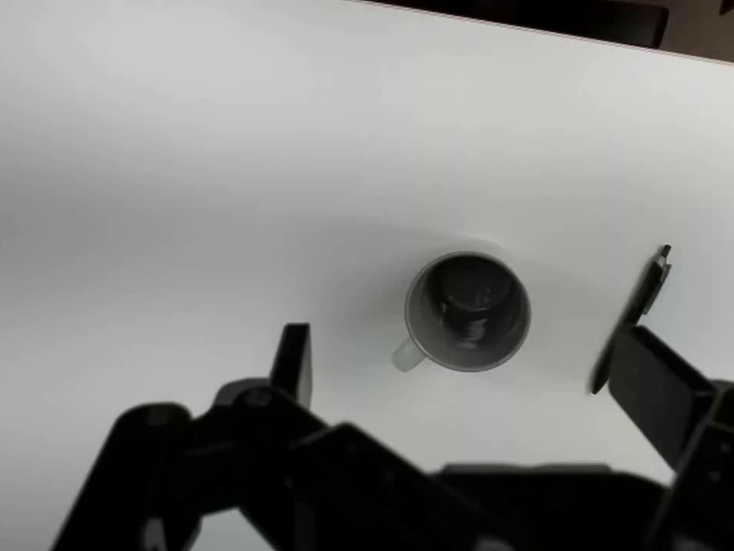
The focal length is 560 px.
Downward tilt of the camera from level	73°
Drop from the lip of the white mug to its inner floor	12cm
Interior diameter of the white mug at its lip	8cm
